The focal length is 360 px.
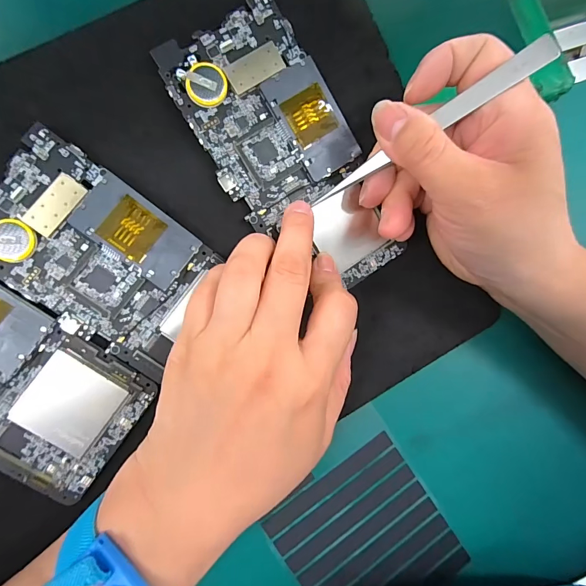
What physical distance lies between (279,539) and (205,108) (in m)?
0.243

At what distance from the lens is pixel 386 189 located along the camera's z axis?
0.184 meters

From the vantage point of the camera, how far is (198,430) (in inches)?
6.01

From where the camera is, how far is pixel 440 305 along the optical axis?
22.1 centimetres

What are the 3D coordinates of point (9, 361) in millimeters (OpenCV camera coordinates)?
(-136, 33, 175)

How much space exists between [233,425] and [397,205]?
0.127 meters

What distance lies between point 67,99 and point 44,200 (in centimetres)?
5.4

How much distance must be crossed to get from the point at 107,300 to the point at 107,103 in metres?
0.101

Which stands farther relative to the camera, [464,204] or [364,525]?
[364,525]

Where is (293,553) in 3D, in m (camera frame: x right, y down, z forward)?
(0.000, 0.151, 0.217)

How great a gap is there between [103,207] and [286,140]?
0.100 m

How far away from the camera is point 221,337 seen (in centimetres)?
15.4

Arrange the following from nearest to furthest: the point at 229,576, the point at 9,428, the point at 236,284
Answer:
1. the point at 236,284
2. the point at 9,428
3. the point at 229,576

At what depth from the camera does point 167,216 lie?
0.187 meters

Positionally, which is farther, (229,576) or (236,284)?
(229,576)

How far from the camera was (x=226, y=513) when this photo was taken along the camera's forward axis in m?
0.154

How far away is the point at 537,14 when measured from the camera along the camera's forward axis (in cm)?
23.0

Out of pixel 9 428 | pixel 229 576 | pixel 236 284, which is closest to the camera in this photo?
pixel 236 284

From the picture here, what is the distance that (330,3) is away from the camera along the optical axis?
0.191m

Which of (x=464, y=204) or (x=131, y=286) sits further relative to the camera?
(x=131, y=286)

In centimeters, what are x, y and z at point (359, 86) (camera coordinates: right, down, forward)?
(3.7, -11.5, 19.9)

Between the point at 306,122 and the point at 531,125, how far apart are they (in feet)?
0.339

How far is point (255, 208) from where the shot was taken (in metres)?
0.196
